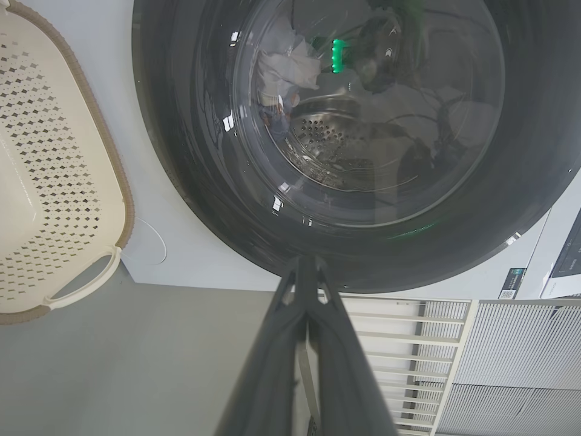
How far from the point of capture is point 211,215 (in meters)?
0.380

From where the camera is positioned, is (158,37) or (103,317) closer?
(158,37)

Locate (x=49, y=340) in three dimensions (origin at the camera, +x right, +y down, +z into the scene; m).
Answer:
(-0.340, 0.174, 0.438)

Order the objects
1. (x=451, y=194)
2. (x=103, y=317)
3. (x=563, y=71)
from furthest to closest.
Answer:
(x=103, y=317)
(x=451, y=194)
(x=563, y=71)

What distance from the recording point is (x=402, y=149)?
0.331 metres

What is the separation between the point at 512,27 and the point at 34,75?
0.501 meters

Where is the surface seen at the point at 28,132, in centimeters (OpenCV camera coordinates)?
(-33.3, -10.9, 38.9)

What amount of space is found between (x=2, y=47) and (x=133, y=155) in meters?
0.168

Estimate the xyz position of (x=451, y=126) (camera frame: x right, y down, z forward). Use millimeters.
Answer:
(172, -97, 300)

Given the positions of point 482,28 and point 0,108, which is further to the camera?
point 0,108

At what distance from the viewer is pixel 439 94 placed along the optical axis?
290 mm

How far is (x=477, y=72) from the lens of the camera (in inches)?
10.63

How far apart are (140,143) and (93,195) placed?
0.100m

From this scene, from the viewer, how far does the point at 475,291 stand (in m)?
0.421

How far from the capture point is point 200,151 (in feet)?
1.129

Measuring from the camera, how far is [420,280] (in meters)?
0.373

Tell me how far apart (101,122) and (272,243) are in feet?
0.852

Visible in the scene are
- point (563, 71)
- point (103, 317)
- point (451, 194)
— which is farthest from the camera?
point (103, 317)

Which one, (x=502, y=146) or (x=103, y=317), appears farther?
(x=103, y=317)

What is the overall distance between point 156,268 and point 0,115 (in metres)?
0.295

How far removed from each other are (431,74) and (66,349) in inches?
24.21

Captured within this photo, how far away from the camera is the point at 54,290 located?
34.0cm

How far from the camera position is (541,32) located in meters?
0.220
